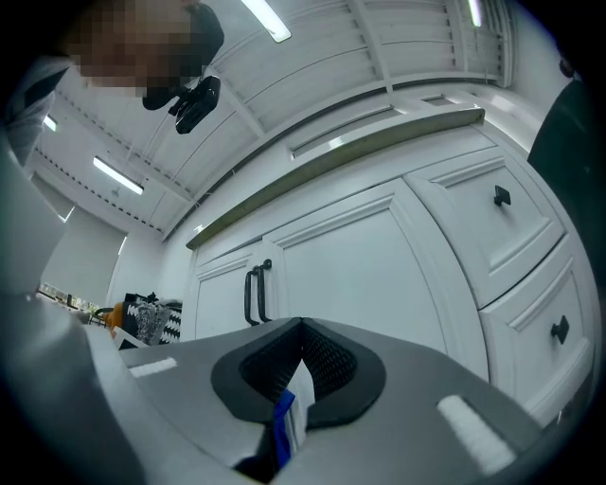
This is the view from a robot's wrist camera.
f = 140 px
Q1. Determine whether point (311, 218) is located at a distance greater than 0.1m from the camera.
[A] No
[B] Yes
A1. B

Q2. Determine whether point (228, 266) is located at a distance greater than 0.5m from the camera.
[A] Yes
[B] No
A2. B

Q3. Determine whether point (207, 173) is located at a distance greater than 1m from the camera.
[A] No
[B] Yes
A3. B

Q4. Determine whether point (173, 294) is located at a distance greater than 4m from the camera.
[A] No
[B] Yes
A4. A

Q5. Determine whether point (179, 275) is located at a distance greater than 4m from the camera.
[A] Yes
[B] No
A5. B

